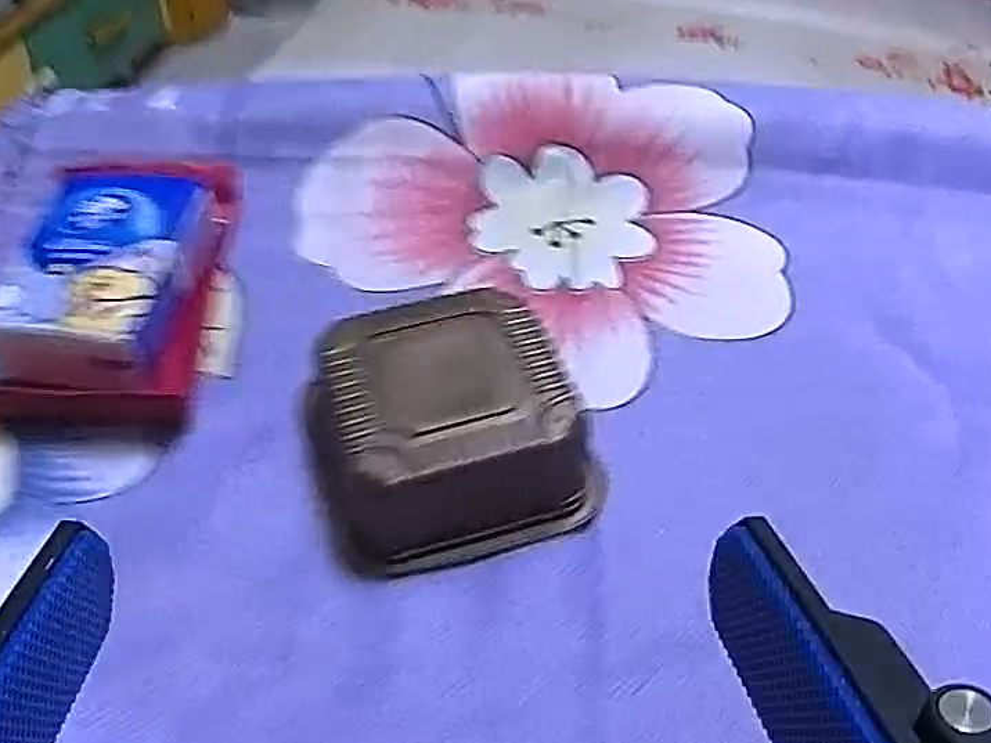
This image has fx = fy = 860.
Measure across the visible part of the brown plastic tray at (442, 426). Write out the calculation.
Actual size ~ 6.5 cm
Edges: (414, 301), (478, 558)
Apparent size = sqrt((478 - 414)**2 + (558 - 301)**2) = 265 px
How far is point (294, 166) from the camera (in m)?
0.300
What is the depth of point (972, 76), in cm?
146.7
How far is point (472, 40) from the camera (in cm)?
161.9
